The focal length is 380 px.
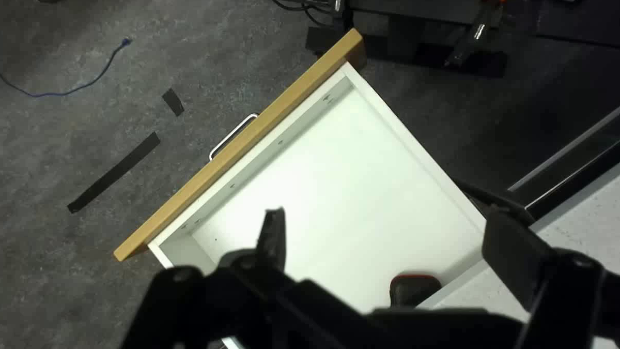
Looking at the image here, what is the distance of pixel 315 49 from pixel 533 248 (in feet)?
3.84

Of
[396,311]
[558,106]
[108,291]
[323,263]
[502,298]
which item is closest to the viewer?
[396,311]

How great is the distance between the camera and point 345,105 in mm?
574

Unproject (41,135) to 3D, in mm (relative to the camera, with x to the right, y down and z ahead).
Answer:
(-1077, -158, 1525)

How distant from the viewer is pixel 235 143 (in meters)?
0.50

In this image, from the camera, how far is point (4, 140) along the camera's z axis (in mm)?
1568

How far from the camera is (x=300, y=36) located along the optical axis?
1.29m

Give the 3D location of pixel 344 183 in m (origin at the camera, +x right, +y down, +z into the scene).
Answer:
(0.054, 0.014, 0.587)

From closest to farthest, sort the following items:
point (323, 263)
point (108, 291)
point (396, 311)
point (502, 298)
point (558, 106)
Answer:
1. point (396, 311)
2. point (502, 298)
3. point (323, 263)
4. point (558, 106)
5. point (108, 291)

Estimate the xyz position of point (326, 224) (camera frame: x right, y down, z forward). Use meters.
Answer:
(0.027, 0.079, 0.599)

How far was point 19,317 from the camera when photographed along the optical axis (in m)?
1.59

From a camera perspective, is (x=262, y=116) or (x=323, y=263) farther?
(x=323, y=263)

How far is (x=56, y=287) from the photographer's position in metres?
1.55

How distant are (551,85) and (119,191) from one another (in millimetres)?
1543

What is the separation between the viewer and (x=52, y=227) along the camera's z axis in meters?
1.54

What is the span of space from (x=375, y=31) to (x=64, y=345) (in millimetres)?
1715

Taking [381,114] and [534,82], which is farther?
[534,82]

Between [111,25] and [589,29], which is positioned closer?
[589,29]

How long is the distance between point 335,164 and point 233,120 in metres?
0.85

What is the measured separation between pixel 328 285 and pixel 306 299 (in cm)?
53.8

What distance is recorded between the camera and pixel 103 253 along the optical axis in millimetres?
1500

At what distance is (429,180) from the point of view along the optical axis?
560 millimetres

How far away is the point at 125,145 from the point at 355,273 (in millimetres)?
1187
